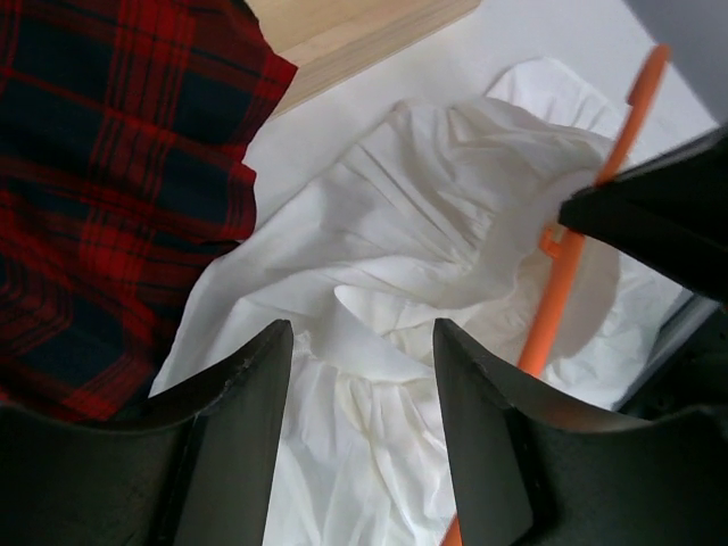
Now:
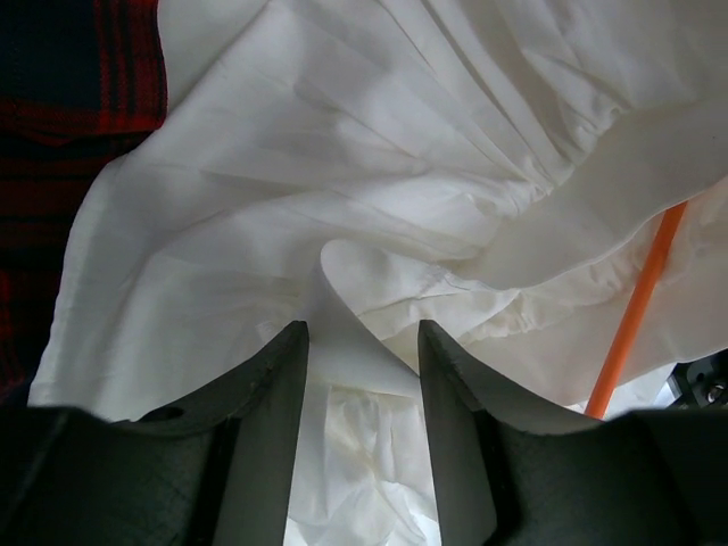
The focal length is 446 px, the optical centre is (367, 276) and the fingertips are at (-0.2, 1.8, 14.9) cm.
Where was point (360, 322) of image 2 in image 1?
[361, 330]
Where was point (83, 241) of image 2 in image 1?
[195, 300]
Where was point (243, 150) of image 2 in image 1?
[289, 255]
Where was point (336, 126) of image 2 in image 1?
[343, 238]
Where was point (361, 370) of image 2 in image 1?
[360, 359]
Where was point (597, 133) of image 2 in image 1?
[484, 228]
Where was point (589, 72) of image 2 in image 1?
[471, 198]
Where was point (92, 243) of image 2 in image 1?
[200, 301]
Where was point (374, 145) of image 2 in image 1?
[366, 245]
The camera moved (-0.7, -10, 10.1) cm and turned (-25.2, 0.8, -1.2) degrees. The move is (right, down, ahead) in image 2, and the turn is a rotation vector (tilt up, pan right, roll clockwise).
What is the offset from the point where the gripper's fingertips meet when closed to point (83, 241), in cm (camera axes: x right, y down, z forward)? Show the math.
Same point in image 1: (195, 300)
Lens distortion: small
Without the rotation = (195, 300) rotated by (25.2, -0.8, 1.2) degrees = (175, 90)
Shift in y = 90 − 241 = -151 px
Pixels from centre = 90 − 276 = -186 px
Depth = (focal length × move down − pixels from centre × move ahead) / shift = (446 × (-10) − (-186) × 10.1) / (-151) = (-4460 − (-1878.6)) / (-151) = -2581.4 / (-151) = 17.1 cm
Right of the camera = (x − centre x) × depth / focal length = (83 − 367) × 17.1 / 446 = -10.9 cm
Down from the camera = (y − centre y) × depth / focal length = (241 − 276) × 17.1 / 446 = -1.3 cm
Offset = (right, down, depth) − fingertips = (-10.9, -1.3, 17.1) − (-0.2, 1.8, 14.9) = (-10.7, -3.1, 2.2) cm
Would closing now pinch that exact spot? no
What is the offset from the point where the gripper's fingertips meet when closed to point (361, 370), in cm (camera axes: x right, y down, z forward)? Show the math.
Same point in image 1: (360, 359)
Lens distortion: small
Without the rotation = (360, 359) rotated by (25.2, -0.8, 1.2) degrees = (354, 159)
Shift in y = 159 − 370 = -211 px
Pixels from centre = 159 − 276 = -117 px
Depth = (focal length × move down − pixels from centre × move ahead) / shift = (446 × (-10) − (-117) × 10.1) / (-211) = (-4460 − (-1181.7)) / (-211) = -3278.3 / (-211) = 15.5 cm
Right of the camera = (x − centre x) × depth / focal length = (361 − 367) × 15.5 / 446 = -0.2 cm
Down from the camera = (y − centre y) × depth / focal length = (370 − 276) × 15.5 / 446 = 3.3 cm
Offset = (right, down, depth) − fingertips = (-0.2, 3.3, 15.5) − (-0.2, 1.8, 14.9) = (0.0, 1.5, 0.6) cm
Would closing now pinch that exact spot? maybe
